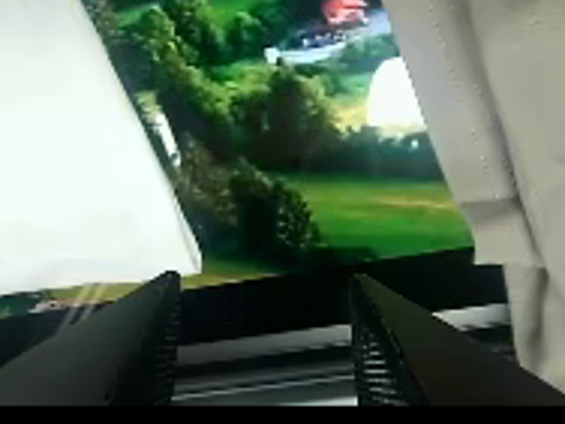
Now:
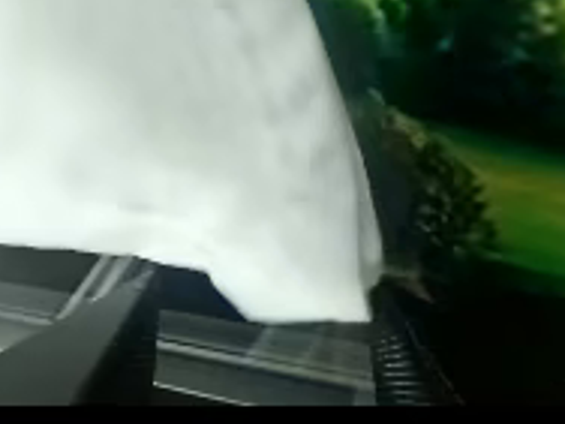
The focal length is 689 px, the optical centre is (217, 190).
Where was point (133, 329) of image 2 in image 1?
on the gripper
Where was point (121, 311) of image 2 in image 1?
on the gripper
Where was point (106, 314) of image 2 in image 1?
on the gripper
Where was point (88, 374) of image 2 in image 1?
on the gripper
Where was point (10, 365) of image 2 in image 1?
on the gripper
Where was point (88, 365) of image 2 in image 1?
on the gripper
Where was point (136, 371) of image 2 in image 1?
on the gripper
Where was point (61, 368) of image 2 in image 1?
on the gripper
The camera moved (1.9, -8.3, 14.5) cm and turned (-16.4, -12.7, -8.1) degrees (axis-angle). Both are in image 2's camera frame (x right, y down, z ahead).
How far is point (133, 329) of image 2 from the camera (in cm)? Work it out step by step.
Match in image 1: it moves with the camera, so can't triangulate
Estimated depth ≈ 14.3 cm
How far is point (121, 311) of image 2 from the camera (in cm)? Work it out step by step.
Match in image 1: it moves with the camera, so can't triangulate
Estimated depth ≈ 13.9 cm
